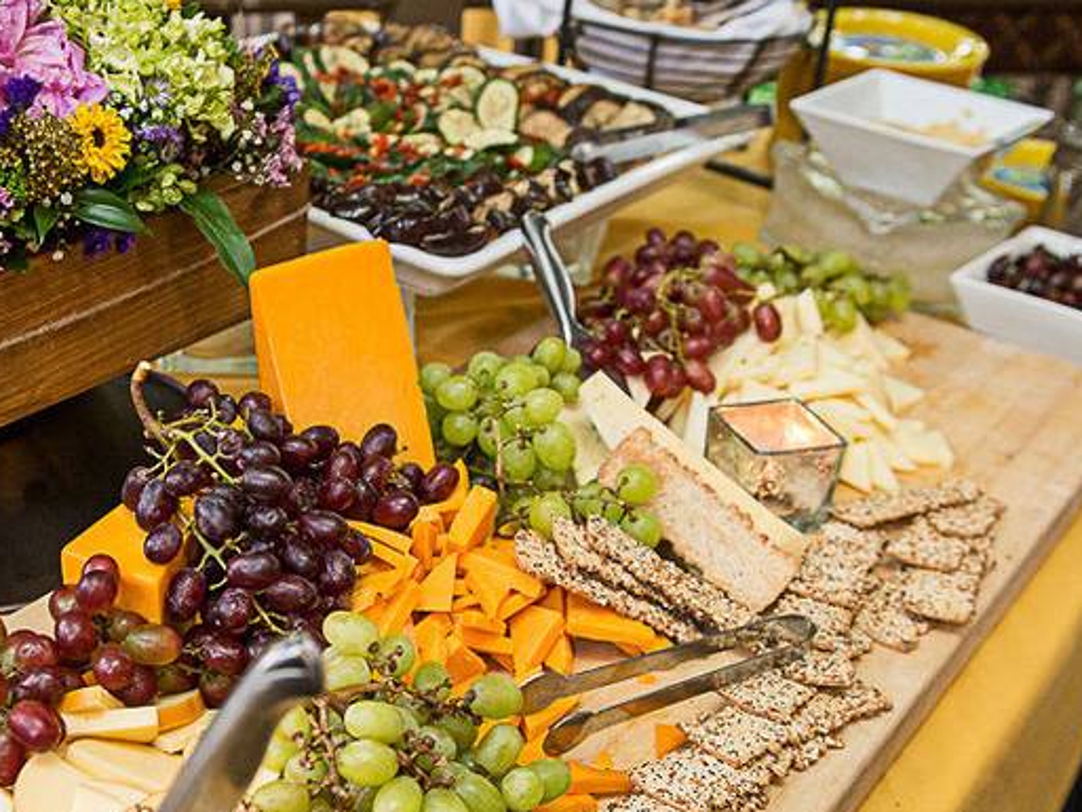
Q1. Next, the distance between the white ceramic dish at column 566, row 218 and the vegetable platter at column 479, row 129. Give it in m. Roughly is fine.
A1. 0.14 m

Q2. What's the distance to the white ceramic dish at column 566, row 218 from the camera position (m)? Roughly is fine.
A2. 1.15 m

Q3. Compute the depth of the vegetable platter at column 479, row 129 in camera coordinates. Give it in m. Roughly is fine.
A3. 1.25 m

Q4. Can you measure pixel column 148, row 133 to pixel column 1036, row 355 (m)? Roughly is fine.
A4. 0.70 m

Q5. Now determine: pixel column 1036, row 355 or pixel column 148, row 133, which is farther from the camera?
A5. pixel column 1036, row 355

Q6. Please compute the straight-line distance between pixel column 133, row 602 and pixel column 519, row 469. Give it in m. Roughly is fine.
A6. 0.24 m

